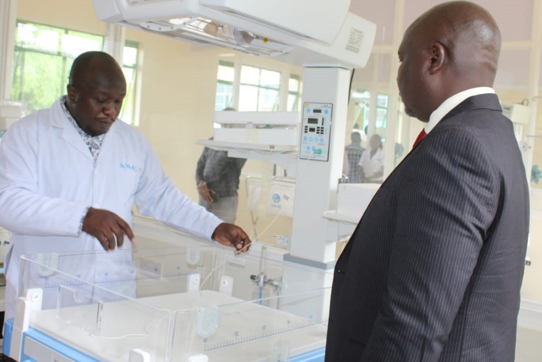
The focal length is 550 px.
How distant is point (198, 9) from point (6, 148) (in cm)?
88

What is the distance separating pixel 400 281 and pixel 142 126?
11.0ft

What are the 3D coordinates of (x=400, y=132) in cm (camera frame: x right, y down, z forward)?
(101, -38, 430)

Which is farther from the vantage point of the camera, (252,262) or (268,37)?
(252,262)

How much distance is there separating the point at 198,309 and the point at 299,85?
243cm

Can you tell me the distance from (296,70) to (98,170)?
67.7 inches

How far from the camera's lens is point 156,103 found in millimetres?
3867

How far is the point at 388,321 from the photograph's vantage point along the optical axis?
30.3 inches

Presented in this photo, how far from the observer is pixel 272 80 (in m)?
3.45

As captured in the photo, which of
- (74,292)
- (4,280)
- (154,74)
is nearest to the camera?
(74,292)

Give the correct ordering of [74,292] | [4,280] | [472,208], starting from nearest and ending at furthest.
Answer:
[472,208] < [74,292] < [4,280]

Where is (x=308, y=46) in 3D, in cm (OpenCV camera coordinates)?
(11, -38, 154)

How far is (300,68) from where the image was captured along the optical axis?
313 cm

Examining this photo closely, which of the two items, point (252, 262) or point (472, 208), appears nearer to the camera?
point (472, 208)

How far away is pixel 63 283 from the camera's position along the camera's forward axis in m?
1.32

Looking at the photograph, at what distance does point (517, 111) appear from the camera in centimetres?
280

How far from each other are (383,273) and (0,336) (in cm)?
277

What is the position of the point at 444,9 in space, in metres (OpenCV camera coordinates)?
(0.27, -0.27, 0.85)

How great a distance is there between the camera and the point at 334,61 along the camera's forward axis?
1817 millimetres

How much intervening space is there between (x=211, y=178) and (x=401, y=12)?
5.61ft

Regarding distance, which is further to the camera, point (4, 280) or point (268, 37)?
point (4, 280)

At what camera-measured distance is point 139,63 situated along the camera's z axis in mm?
3831

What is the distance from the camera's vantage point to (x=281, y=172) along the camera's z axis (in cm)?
269
